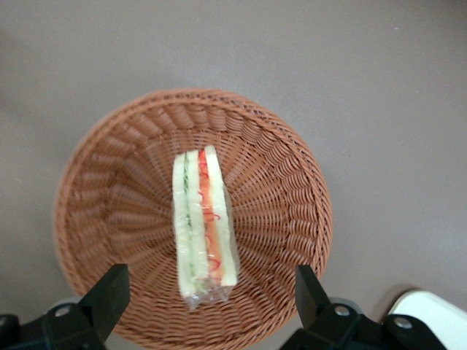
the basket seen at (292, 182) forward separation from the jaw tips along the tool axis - 162 millimeters
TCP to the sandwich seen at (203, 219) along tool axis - 99 millimeters
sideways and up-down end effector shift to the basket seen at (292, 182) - 77 millimeters to the right, then 21 millimeters up
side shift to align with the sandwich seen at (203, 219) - 16 millimeters to the left
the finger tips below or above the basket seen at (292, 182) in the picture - below
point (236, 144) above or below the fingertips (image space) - above
